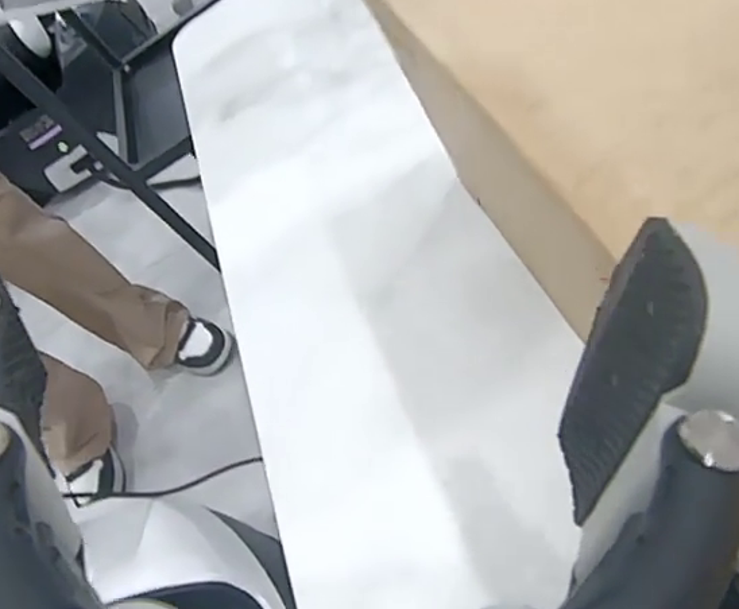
In the real scene, the spot at <12, 214> and the spot at <50, 193> are separated by 78.8 cm, point to point.
From the spot at <19, 400> to the spot at <584, 204> it is 10.9 cm.
For the spot at <12, 214> versus the spot at <50, 193>, the deeper object is the spot at <50, 193>.
From the camera's viewpoint, the farther of the spot at <19, 400> and the spot at <534, 268> is the spot at <534, 268>.
The real-world distance between the spot at <534, 268> and the spot at <298, 600> is approximately 17.5 cm.
The scene depth at the spot at <298, 600> is 30.1 cm.
